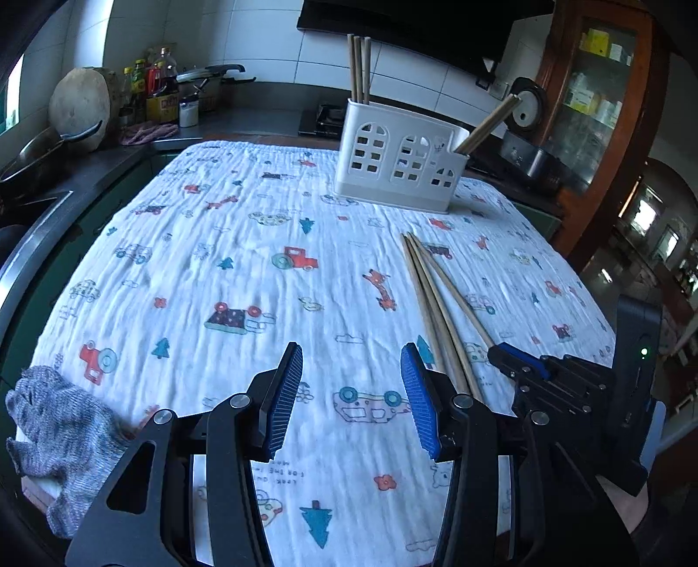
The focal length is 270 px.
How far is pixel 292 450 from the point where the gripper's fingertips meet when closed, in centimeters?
7.8

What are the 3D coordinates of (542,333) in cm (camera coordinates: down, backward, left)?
(6.1, -26.0, -22.7)

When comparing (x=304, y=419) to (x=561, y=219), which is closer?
(x=304, y=419)

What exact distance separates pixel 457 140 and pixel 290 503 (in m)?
0.493

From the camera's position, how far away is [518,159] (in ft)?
2.927

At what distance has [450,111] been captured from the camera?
1053mm

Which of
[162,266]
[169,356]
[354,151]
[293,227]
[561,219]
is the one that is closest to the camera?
[169,356]

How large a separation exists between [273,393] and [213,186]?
1.206 feet

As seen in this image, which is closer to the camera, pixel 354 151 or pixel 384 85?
pixel 354 151

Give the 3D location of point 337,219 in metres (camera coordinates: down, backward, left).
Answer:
(-0.078, -0.329, 0.019)

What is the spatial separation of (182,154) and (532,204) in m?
1.143

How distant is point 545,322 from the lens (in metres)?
0.275

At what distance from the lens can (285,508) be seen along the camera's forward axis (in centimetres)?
11.1

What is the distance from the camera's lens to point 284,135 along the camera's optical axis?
0.586 meters

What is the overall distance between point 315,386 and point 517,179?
1.163 meters

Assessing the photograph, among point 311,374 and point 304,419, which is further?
point 311,374

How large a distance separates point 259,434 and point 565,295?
1.533ft

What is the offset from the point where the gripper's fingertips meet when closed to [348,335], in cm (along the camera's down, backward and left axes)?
(0.8, -8.3, 0.2)

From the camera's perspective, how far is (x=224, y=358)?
0.174 meters

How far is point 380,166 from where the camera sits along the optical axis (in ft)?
1.158

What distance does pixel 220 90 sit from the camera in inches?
29.82

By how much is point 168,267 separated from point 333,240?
0.181m

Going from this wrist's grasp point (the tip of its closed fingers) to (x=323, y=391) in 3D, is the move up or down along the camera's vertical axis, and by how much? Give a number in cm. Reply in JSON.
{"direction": "down", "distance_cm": 4.0}

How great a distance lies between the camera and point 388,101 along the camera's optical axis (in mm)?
996

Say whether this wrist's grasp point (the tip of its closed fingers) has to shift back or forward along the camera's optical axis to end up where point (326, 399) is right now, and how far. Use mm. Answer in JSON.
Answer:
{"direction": "forward", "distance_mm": 40}

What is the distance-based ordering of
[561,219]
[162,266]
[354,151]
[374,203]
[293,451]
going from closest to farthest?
[293,451], [162,266], [354,151], [374,203], [561,219]

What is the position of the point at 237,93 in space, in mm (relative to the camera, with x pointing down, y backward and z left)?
(-796, -858, 487)
